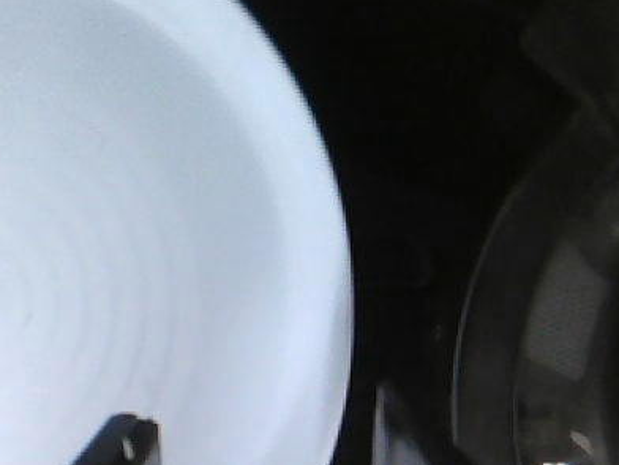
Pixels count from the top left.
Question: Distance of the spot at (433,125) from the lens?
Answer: It's about 183 mm away.

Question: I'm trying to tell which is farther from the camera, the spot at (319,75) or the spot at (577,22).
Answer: The spot at (319,75) is more distant.

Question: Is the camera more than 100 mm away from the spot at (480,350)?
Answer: yes

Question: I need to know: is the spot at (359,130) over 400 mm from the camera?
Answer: no

